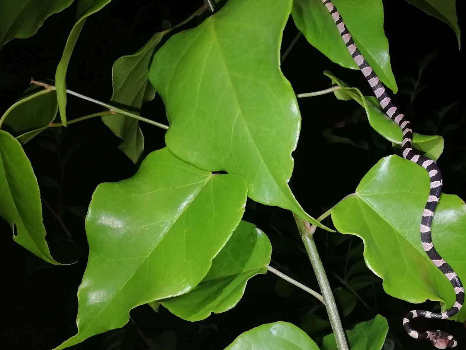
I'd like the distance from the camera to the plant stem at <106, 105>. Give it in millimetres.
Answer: Around 308 mm
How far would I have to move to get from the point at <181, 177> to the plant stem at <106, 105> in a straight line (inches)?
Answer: Around 2.7 in
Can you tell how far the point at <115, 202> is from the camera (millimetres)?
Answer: Around 268 mm
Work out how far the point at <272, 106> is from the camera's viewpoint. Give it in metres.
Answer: Around 0.224 m
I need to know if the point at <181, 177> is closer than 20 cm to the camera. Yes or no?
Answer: No
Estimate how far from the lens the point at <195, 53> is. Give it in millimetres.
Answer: Around 236 mm
